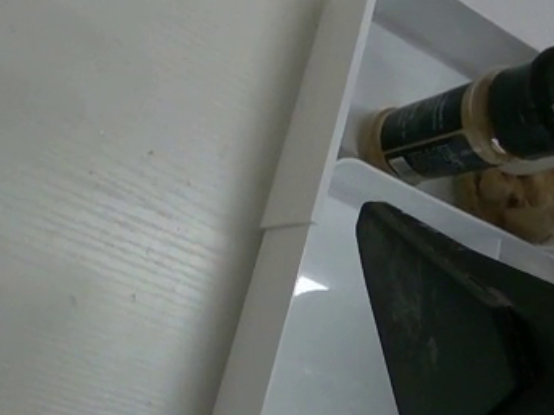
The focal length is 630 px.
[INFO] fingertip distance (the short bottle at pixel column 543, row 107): 14.9 cm.
